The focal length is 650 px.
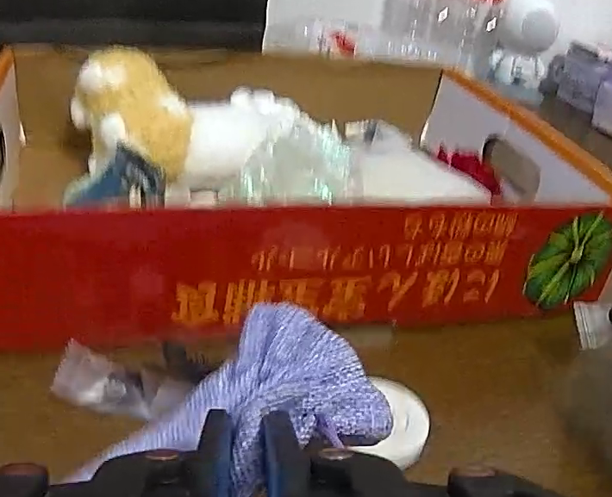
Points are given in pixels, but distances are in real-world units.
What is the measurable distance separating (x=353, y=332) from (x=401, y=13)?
504 mm

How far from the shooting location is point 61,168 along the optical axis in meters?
0.394

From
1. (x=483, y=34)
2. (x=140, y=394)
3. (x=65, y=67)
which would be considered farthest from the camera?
(x=483, y=34)

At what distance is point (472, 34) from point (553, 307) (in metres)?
0.471

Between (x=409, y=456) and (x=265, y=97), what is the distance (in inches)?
10.34

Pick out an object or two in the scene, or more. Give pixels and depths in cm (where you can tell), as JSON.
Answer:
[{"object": "lilac knitted drawstring pouch", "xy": [296, 379]}, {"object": "red cardboard box", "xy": [253, 267], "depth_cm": 25.4}]

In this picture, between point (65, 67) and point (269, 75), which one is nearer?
point (65, 67)

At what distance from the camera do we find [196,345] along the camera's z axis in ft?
0.880

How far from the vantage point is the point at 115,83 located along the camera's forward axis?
0.355m

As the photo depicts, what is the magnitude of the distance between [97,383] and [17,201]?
0.556ft

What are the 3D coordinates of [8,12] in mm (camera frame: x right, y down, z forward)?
(-247, -203, 479)

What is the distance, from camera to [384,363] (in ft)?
0.921

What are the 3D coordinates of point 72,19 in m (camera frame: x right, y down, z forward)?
(-0.196, -0.198, 0.503)

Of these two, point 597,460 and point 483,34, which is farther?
point 483,34

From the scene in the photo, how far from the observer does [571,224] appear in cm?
29.6

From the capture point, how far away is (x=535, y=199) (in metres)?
0.390

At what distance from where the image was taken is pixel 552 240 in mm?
298

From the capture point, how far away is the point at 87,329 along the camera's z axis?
24.8 cm
